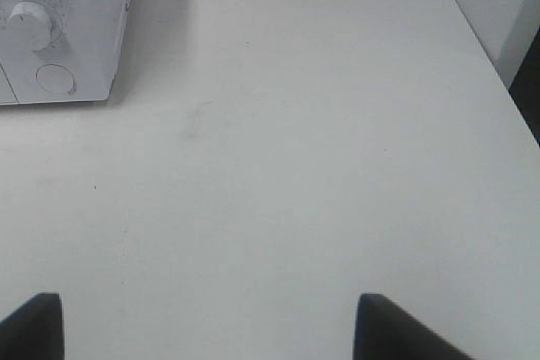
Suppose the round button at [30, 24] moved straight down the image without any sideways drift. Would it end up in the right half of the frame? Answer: no
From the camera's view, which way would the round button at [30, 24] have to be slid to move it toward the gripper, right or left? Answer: right
